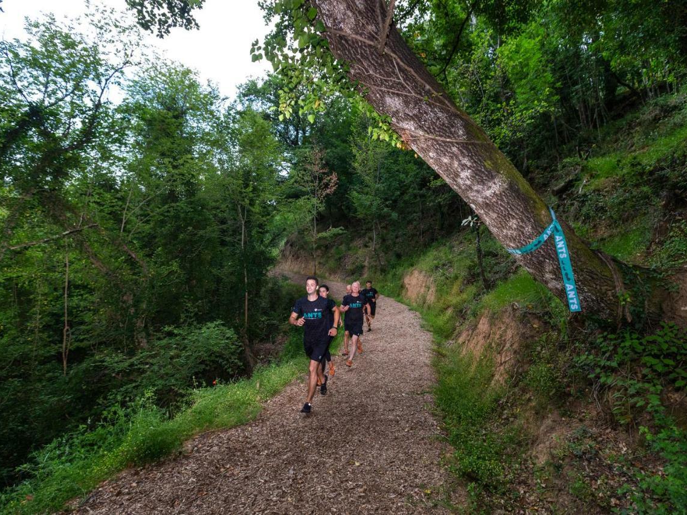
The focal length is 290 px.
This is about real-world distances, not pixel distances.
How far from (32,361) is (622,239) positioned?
44.8 ft

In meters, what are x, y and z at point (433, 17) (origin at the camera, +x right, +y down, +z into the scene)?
(1.68, -4.43, 5.24)

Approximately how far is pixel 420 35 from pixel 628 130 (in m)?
9.16

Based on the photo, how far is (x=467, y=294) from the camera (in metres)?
9.66

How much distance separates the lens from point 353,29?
8.52 ft

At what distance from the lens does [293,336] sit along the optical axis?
14.9 metres

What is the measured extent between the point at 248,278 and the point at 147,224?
4967 millimetres

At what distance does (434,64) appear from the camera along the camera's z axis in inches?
216

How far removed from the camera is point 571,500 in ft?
7.94

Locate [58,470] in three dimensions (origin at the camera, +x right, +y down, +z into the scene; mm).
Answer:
(-3352, 2519, 3558)

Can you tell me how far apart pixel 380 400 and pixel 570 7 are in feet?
26.2

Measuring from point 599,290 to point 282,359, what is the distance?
1085 centimetres

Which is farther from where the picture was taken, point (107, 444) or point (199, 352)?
point (199, 352)

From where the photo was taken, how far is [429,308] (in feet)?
41.7

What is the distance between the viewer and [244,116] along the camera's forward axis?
14691 millimetres

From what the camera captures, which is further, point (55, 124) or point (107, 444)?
point (55, 124)

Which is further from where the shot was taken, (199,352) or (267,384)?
(199,352)

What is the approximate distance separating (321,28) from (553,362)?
15.4 feet

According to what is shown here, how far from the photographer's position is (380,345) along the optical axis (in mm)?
8580

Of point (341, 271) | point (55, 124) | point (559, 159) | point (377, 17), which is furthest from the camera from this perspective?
point (341, 271)

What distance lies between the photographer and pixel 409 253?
67.3 ft

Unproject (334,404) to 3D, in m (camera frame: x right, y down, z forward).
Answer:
(-0.14, 2.54, 4.96)

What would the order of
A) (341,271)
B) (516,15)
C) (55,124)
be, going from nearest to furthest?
(516,15) < (55,124) < (341,271)
